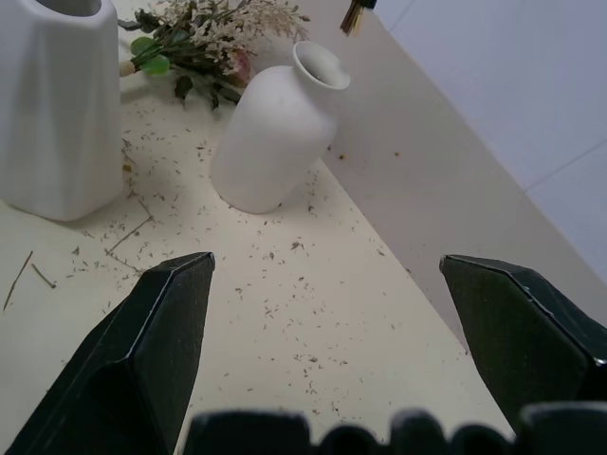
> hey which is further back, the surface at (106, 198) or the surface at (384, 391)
The surface at (384, 391) is the farther one.
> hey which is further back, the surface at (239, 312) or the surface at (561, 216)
The surface at (561, 216) is the farther one.
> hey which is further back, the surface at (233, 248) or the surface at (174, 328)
The surface at (233, 248) is the farther one.
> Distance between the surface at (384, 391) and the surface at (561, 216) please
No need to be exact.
~49 centimeters
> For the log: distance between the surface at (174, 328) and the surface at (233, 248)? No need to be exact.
25 centimeters
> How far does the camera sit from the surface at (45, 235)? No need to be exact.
25 centimeters.
